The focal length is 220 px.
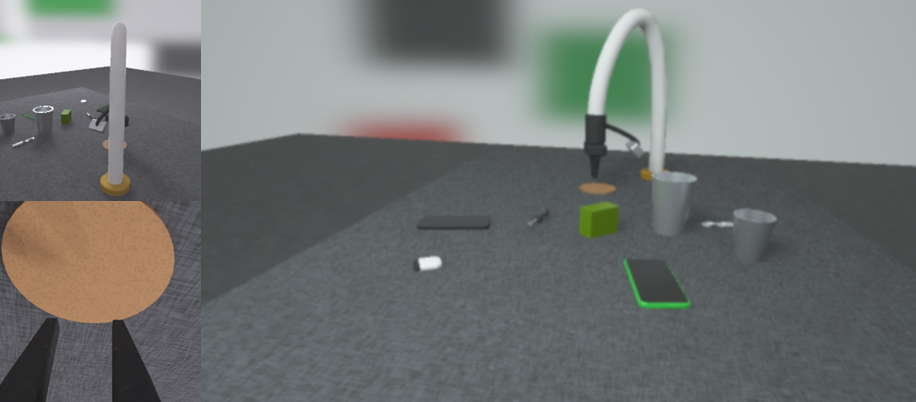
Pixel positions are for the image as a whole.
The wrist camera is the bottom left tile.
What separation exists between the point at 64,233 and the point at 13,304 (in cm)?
7.6

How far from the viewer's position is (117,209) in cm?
10.2

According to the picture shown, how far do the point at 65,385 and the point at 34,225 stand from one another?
0.693 ft

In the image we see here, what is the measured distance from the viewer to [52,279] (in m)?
0.136

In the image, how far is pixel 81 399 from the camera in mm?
299

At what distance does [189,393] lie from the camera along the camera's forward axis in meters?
0.270

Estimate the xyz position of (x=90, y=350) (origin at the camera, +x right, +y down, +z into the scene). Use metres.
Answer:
(-0.009, 0.045, 0.204)

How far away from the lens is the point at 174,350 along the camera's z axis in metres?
0.199

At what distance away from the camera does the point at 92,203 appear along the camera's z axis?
0.328ft

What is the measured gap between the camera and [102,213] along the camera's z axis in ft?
0.339

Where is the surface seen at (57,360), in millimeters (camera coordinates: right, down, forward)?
(-43, 59, 221)

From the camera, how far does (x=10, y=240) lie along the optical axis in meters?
0.117

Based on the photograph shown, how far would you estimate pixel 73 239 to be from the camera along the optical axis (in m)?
0.115

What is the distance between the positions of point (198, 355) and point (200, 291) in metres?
0.087

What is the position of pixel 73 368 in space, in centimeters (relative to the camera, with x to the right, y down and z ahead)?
(-2.8, 7.0, 23.2)
